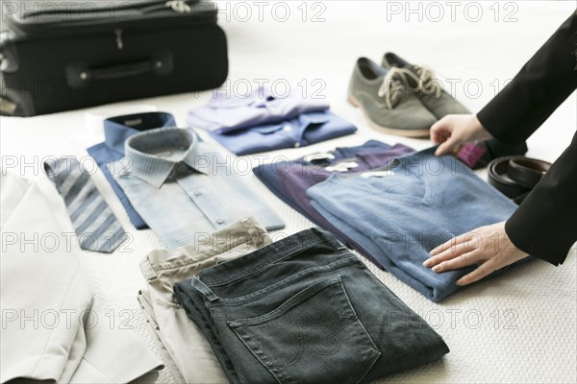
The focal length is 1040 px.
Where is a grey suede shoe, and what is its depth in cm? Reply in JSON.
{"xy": [388, 101], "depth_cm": 205.0}
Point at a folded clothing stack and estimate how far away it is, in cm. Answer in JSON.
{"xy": [390, 205], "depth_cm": 165.9}
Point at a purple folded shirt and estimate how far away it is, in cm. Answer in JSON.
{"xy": [250, 110], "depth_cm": 204.9}
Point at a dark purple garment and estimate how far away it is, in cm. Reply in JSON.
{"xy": [322, 173], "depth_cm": 178.4}
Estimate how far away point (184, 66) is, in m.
2.215
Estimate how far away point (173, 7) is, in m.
2.141
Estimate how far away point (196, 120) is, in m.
2.077
